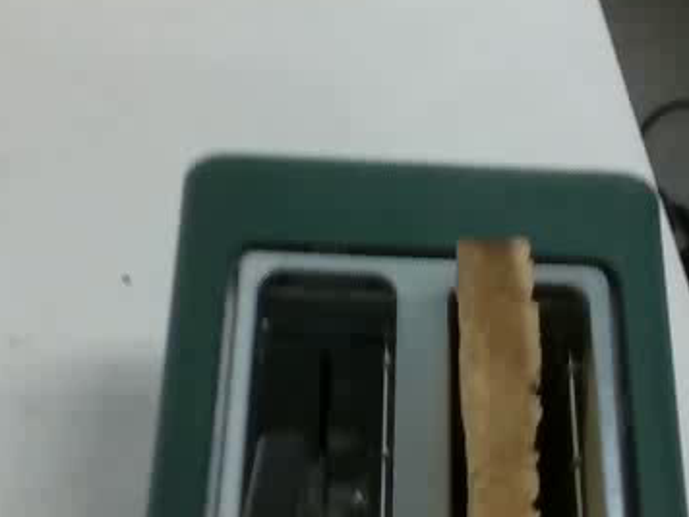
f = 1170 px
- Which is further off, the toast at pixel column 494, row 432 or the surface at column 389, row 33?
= surface at column 389, row 33
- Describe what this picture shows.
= A green two-slot toaster with a silver top sits on a white table, seen from above, with a slice of bread in the right slot and the left slot without bread.
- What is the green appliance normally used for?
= Toasting bread
